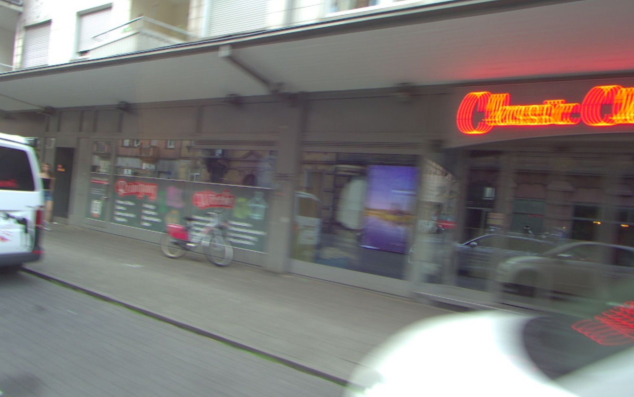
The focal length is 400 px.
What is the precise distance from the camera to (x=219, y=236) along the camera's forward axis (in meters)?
7.88

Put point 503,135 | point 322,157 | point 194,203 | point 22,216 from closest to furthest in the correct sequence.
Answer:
point 22,216, point 503,135, point 322,157, point 194,203

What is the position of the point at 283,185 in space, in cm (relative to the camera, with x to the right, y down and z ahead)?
(-66, -24, 774)

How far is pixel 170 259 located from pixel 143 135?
3.61 meters

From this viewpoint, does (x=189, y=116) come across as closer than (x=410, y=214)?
No

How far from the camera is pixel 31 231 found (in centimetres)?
535

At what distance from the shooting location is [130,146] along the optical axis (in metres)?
12.4

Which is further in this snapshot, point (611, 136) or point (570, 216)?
point (570, 216)

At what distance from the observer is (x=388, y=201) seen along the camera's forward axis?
7001 mm

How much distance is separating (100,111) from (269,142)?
19.6ft

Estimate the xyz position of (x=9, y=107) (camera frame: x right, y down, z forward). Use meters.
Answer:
(-10.07, -2.87, 12.73)

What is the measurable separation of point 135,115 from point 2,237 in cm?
582

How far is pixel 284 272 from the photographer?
7580 mm

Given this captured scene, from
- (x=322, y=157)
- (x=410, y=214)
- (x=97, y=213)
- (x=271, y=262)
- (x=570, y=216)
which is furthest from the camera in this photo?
(x=570, y=216)

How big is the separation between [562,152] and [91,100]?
10.7 m

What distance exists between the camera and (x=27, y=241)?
529 cm

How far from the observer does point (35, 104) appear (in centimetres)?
1179

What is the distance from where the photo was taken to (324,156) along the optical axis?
8.43m

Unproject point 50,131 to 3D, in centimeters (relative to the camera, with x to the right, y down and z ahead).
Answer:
(-830, -198, 1211)

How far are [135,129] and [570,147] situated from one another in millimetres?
9302

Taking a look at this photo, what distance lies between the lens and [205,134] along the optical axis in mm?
8909

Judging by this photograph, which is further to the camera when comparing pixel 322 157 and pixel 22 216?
pixel 322 157

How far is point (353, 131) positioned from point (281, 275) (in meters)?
2.87
